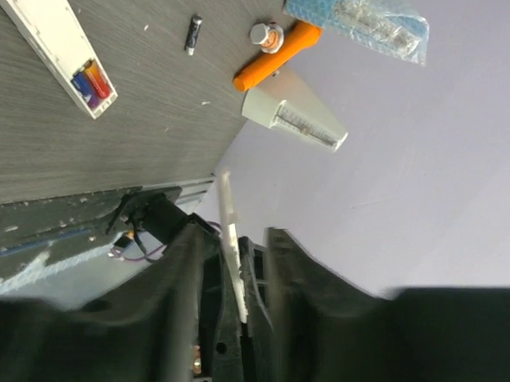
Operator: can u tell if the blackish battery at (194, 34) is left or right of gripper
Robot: left
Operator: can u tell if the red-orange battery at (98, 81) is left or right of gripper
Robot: left
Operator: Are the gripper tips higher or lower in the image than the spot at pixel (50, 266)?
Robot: higher
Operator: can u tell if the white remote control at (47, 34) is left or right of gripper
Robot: left
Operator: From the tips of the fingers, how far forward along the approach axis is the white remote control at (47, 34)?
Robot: approximately 12.7 centimeters
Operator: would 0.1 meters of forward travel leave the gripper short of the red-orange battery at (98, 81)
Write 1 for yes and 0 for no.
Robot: 1
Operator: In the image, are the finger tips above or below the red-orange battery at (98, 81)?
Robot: below
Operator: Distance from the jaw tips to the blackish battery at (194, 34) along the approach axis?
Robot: approximately 29.4 centimeters
